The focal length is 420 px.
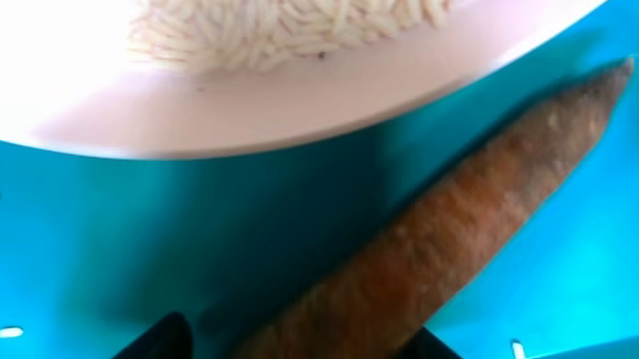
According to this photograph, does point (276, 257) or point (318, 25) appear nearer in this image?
point (318, 25)

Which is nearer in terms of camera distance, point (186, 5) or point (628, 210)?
point (186, 5)

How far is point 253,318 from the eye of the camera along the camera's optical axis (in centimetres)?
9.7

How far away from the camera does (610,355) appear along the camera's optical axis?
10.0cm

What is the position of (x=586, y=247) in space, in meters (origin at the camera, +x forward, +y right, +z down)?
(0.092, 0.057, 0.015)

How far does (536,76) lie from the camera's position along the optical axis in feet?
0.263

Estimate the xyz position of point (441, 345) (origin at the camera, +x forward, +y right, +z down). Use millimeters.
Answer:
(78, 22, 31)

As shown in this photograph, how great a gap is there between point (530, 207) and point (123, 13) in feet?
0.272

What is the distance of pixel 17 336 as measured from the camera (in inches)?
3.84

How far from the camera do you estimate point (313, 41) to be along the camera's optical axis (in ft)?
0.234

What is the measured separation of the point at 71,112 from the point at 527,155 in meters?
0.080

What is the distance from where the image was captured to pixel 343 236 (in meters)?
0.090

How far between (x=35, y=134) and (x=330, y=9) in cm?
5.1

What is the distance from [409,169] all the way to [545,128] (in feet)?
0.083

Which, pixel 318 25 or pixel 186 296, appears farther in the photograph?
pixel 186 296

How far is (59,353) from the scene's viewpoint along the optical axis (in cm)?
9.9

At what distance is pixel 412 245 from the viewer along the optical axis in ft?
0.269

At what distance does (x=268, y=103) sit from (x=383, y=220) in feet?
0.121

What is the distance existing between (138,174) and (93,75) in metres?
0.022

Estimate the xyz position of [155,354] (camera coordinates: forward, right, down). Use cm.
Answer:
(7.0, -2.9, 3.1)

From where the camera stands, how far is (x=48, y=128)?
2.46 inches
